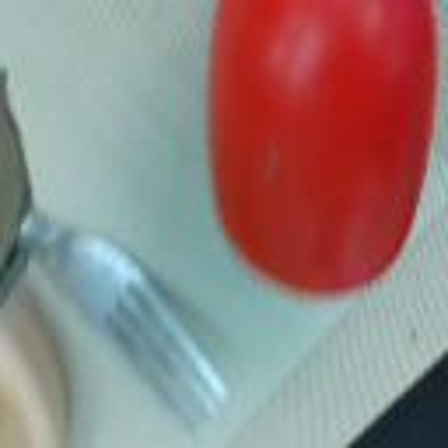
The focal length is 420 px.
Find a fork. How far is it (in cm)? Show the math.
Position in the image: (117, 292)
Endpoints: (103, 332), (152, 287)
Size in the image = √((152 − 103)² + (332 − 287)²) = 67 px
True size ≈ 2.2 cm
Depth = focal length × true size ÷ size in the image = 420 × 2.2 ÷ 67 = 13.8 cm
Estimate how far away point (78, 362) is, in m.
0.154
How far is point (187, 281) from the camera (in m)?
0.139
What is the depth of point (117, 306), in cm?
14.1
